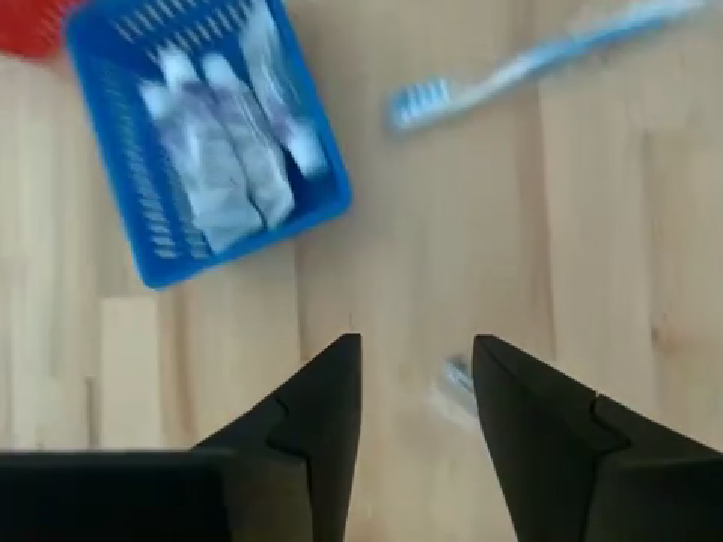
For a grab at the centre of this view, which way should the robot correct to get the blue slotted plastic basket located at (119, 29), right or left?
1. right 2. left
2
If you cut the photo in half but wanted to keep the part of the blue slotted plastic basket located at (119, 29), which half would you throw away, right or left?
1. left 2. right
2
